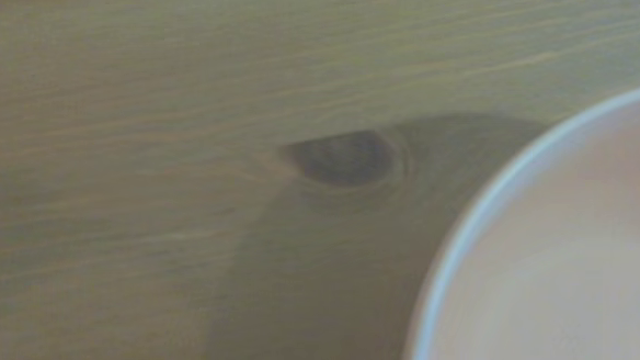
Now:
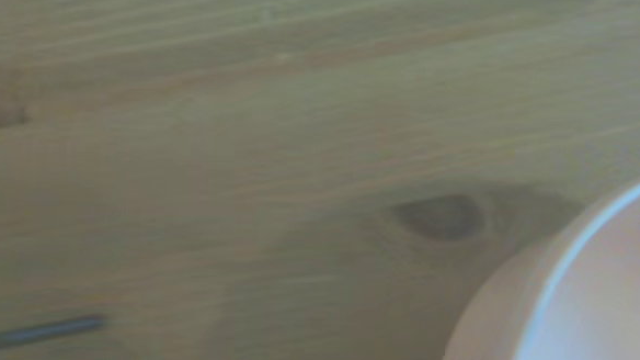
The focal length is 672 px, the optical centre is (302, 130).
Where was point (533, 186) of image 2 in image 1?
[447, 121]
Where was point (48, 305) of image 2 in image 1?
out of view
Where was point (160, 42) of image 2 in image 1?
out of view
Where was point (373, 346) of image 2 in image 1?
[260, 308]
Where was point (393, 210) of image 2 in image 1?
[289, 148]
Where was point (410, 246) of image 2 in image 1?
[307, 191]
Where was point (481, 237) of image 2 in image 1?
[389, 180]
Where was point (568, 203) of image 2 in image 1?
[486, 141]
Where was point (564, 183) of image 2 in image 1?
[483, 119]
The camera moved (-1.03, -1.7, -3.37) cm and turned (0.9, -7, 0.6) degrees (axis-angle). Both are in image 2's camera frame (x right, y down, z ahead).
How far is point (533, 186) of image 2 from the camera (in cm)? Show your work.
In image 1: (447, 121)
Lens distortion: small
Corrected for the turn = (447, 121) rotated by (-0.9, 7, -0.6) degrees = (536, 129)
Parallax in y = 129 - 186 = -57 px
Pixels from centre = 129 - 130 = -1 px
Depth = (focal length · move down - pixels from centre · move ahead) / parallax = (672 · (-1.7) - (-1) · (-3.37)) / (-57) = (-1142.4 - 3.37) / (-57) = -1145.77 / (-57) = 20.1 cm
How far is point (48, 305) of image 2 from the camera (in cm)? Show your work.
In image 1: out of view, so can't triangulate
Estimated depth ≈ 20.7 cm
